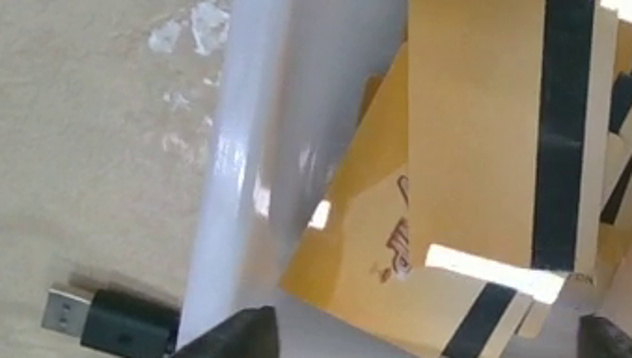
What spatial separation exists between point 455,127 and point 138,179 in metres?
0.104

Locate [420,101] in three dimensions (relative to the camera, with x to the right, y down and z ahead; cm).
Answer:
(2.8, -2.1, 21.4)

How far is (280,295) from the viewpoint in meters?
0.247

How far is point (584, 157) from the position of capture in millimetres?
209

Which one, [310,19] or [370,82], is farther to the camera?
[370,82]

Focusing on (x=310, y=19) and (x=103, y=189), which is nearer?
(x=310, y=19)

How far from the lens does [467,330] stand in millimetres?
236

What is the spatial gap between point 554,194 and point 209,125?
0.105 m

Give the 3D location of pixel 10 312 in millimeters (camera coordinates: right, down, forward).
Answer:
(-101, 45, 292)

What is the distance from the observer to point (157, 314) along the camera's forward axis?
27.4 cm

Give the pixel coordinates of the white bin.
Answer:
(306, 23)

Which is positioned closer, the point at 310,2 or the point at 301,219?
the point at 310,2

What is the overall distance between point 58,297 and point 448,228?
0.130 metres

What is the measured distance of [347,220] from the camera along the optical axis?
0.233 m

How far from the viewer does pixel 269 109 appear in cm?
16.4

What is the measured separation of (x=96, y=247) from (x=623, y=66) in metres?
0.175

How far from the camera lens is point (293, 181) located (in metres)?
0.220

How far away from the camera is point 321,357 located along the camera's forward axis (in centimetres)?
23.7
